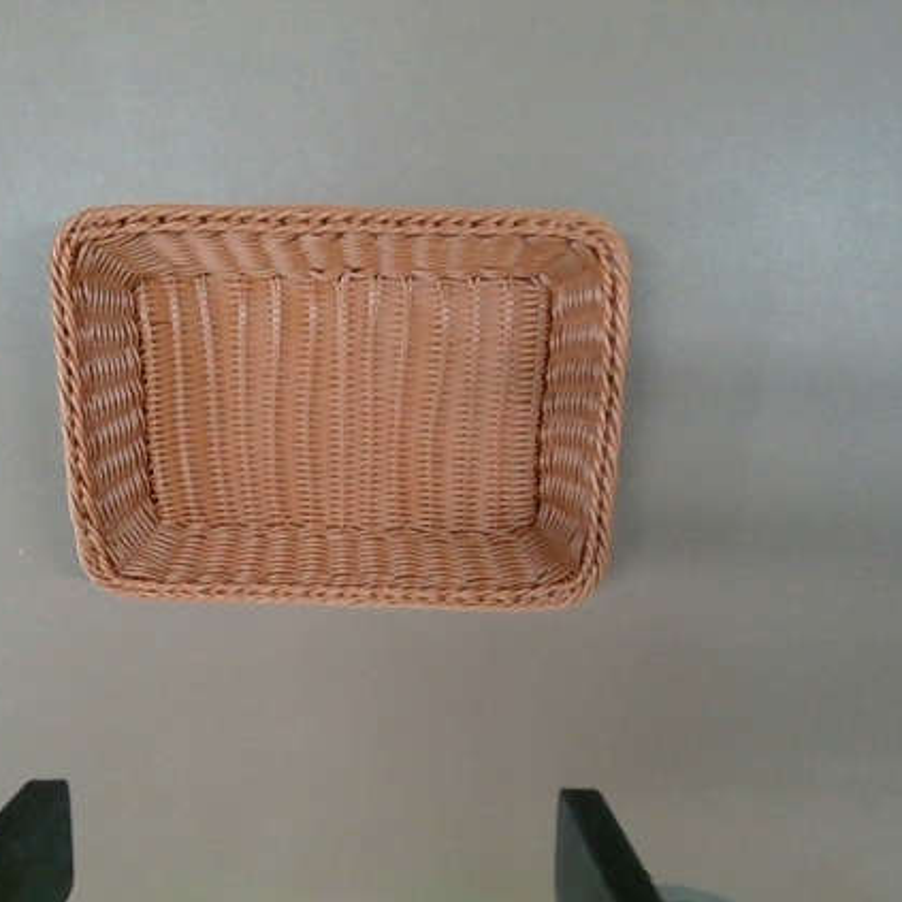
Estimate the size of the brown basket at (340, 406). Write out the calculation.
Actual size ≈ 34.4 cm
Edges: (62, 400), (618, 412)
Size in pixels = √((618 − 62)² + (412 − 400)²) = 556 px
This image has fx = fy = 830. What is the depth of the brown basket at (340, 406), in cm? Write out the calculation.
Depth = focal length × actual size / size in pixels = 830 × 34.4 / 556 = 51.4 cm
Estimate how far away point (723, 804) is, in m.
0.651
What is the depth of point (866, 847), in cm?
65.8
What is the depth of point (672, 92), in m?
0.513
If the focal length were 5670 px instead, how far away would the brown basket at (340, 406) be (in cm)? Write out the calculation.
Depth = focal length × actual size / size in pixels = 5670 × 34.4 / 556 = 350.8 cm
